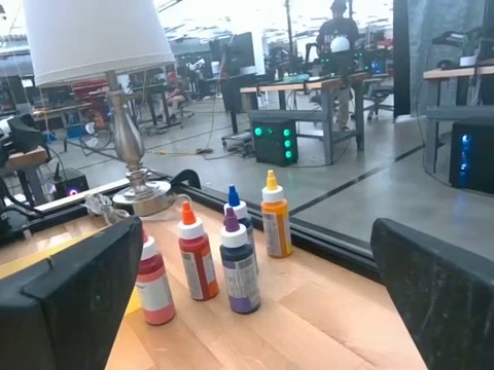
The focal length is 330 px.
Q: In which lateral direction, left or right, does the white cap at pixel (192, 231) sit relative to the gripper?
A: left
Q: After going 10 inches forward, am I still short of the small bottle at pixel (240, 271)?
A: no
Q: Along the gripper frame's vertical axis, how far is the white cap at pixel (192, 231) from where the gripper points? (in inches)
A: down: 4.9 inches
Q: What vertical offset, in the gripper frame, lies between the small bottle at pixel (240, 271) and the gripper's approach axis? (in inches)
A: down: 6.0 inches
